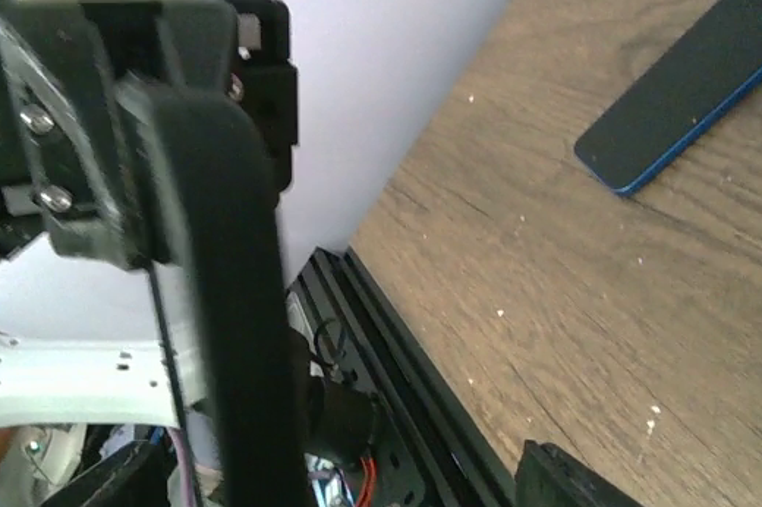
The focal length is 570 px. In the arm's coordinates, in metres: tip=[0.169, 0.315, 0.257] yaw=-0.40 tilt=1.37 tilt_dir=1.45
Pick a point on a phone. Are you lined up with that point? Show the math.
Phone: at (740, 41)
Spot straight below the gripper: below the image
Gap right in the image ≈ 0.105 m
Gap up in the image ≈ 0.299 m
Image right, in the arm's axes = (cos(yaw), sin(yaw)) = (cos(-0.40), sin(-0.40)) = (0.921, -0.389)
Image up, in the arm's axes = (-sin(yaw), cos(yaw)) = (0.389, 0.921)
Move = gap right × image right + gap up × image up = 0.105 × (0.921, -0.389) + 0.299 × (0.389, 0.921) = (0.213, 0.235) m
New position = tip + move = (0.169, 0.315) + (0.213, 0.235) = (0.382, 0.550) m
Length of the move = √(0.213² + 0.235²) = 0.317 m
Lined up (within 0.02 m)? 0.317 ≥ 0.02, so no
